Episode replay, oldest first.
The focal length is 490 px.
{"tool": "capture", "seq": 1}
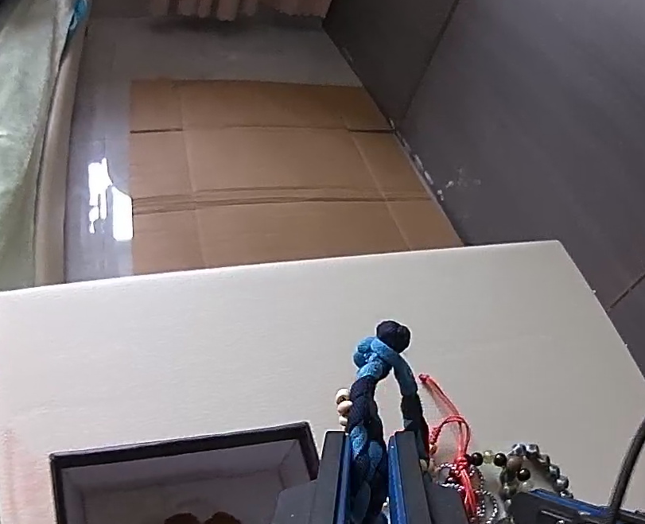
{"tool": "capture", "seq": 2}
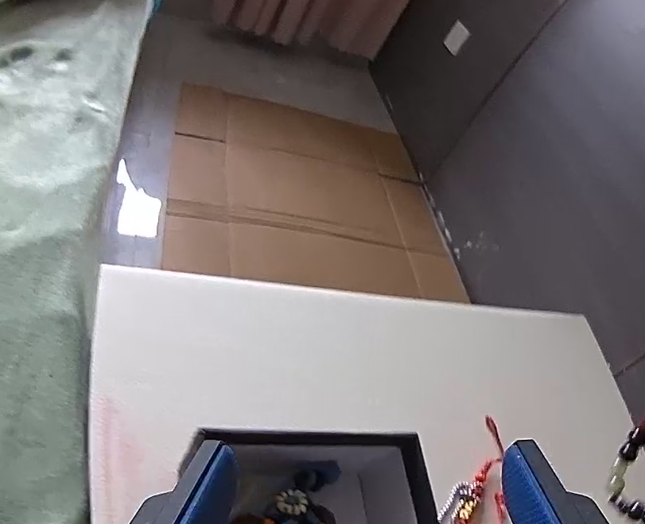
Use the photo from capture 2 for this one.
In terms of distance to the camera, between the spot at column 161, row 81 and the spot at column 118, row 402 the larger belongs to the spot at column 161, row 81.
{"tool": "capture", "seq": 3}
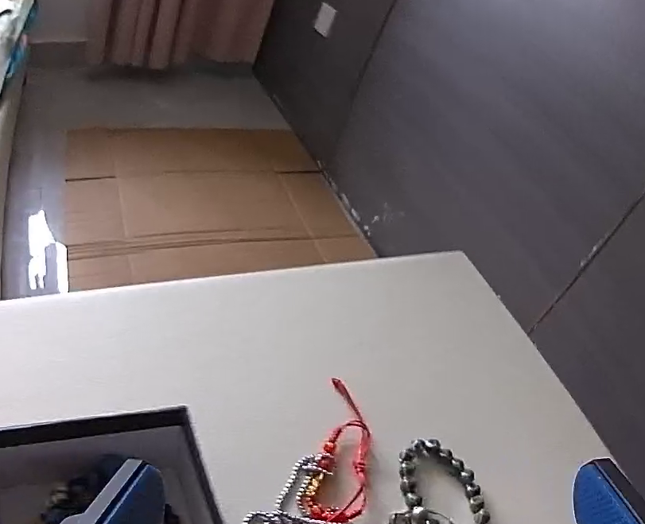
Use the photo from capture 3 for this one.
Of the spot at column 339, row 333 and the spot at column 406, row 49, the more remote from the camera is the spot at column 406, row 49.
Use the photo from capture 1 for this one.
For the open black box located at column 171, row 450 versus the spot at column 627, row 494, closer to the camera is the open black box located at column 171, row 450.
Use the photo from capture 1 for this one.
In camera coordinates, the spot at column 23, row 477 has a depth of 0.18 m.
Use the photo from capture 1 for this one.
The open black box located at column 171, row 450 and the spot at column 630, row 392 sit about 0.32 m from each other.
